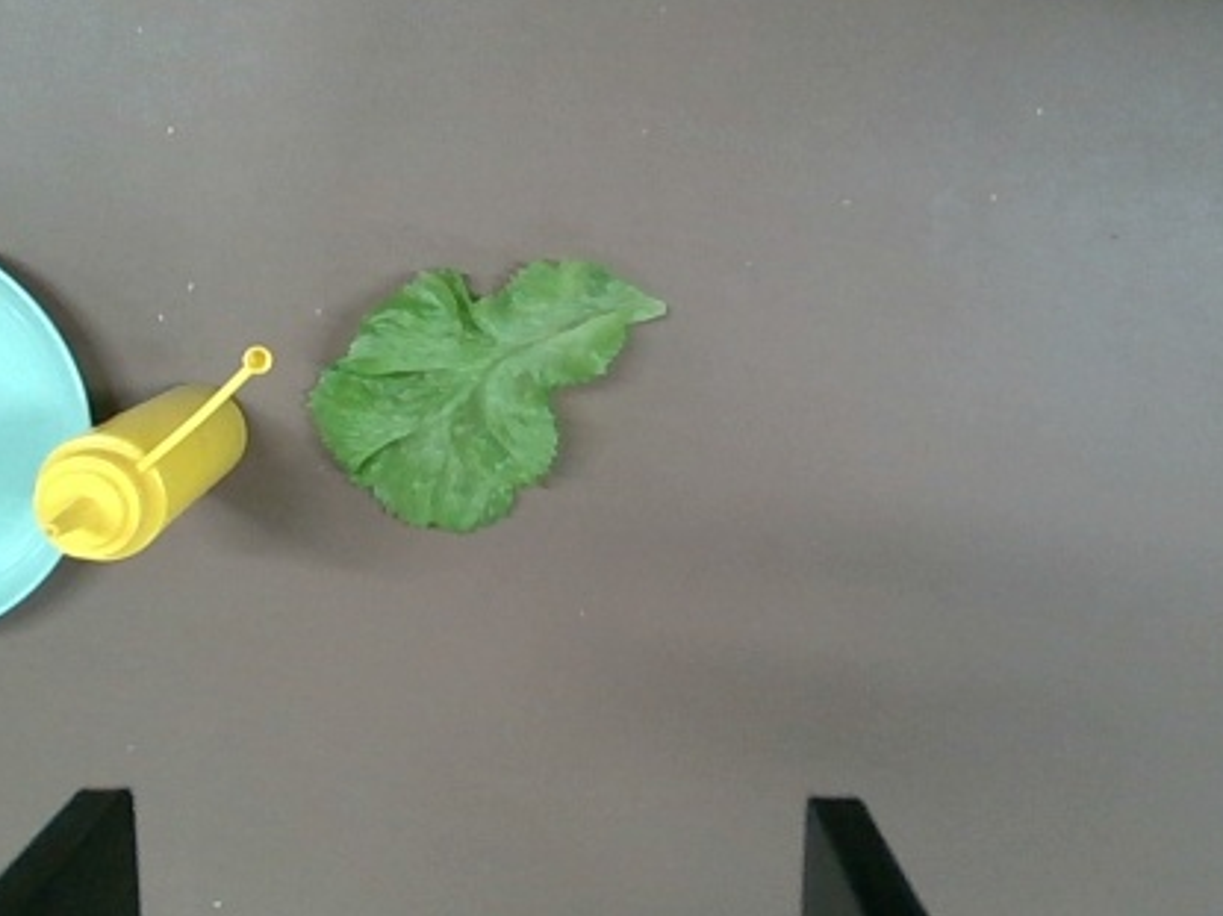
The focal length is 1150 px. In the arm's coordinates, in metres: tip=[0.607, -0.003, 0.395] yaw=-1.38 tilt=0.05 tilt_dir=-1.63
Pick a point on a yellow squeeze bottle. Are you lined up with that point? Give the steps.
Yellow squeeze bottle: pixel (113, 484)
Where the gripper would land: (486, 431)
Offset right in the picture ≈ -0.130 m
Offset up in the picture ≈ 0.004 m
Picture right, in the arm's axes = (cos(yaw), sin(yaw)) = (cos(-1.38), sin(-1.38)) = (0.190, -0.982)
Picture up, in the arm's axes = (-sin(yaw), cos(yaw)) = (0.982, 0.190)
Move = offset right × picture right + offset up × picture up = -0.130 × (0.190, -0.982) + 0.004 × (0.982, 0.190) = (-0.021, 0.128) m
Target = tip + move = (0.607, -0.003) + (-0.021, 0.128) = (0.586, 0.125) m
Length of the move = √((-0.021)² + 0.128²) = 0.130 m
Lined up (within 0.02 m)? 0.130 ≥ 0.02, so no
